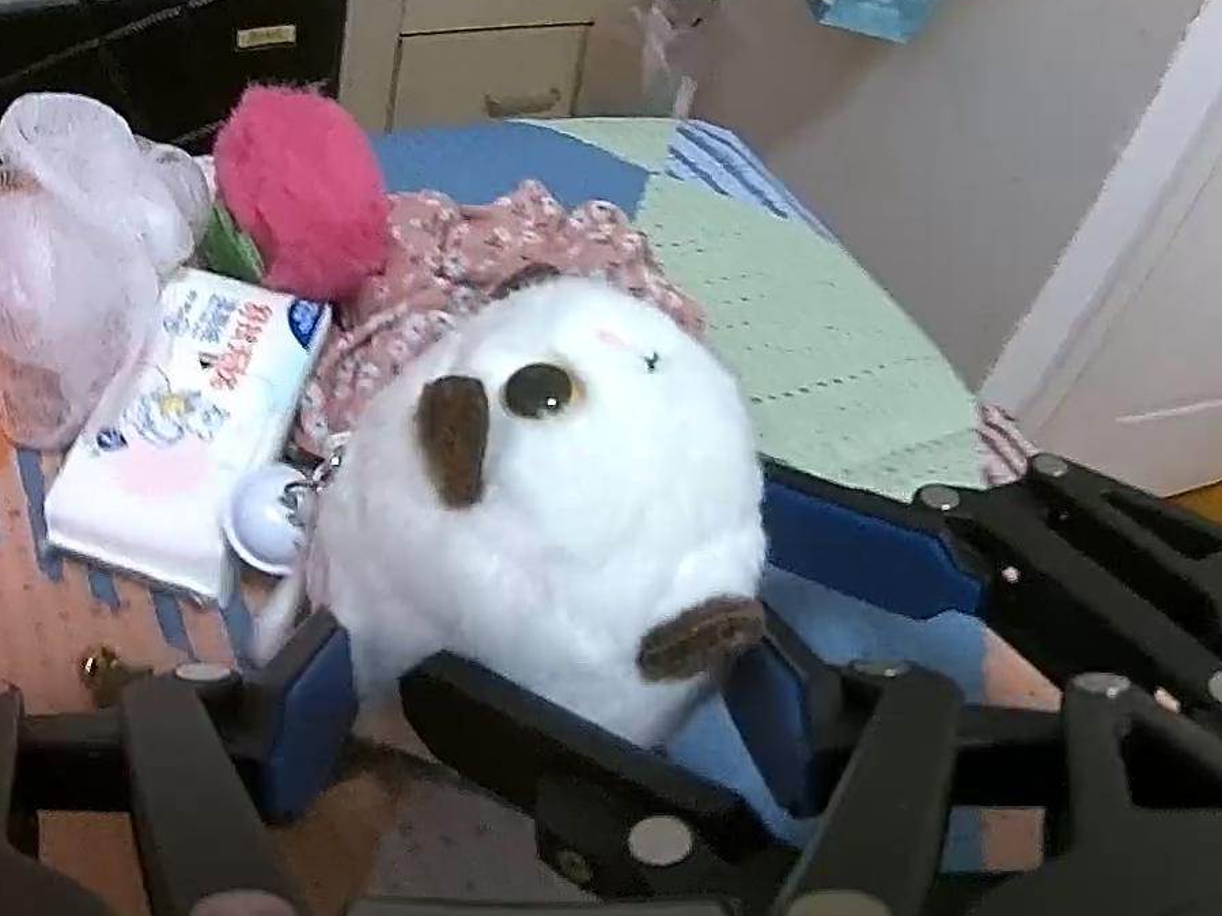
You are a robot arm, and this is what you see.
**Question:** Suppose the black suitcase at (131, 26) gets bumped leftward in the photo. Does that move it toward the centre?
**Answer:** No

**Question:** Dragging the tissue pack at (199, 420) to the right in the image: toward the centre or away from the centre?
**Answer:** Toward the centre

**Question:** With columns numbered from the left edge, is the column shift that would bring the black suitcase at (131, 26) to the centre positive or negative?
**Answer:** Positive

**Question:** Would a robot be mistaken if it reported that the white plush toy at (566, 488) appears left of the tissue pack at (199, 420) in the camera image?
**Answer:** Yes

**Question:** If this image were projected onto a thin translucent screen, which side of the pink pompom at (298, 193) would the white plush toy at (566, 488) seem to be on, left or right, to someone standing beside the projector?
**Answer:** Right

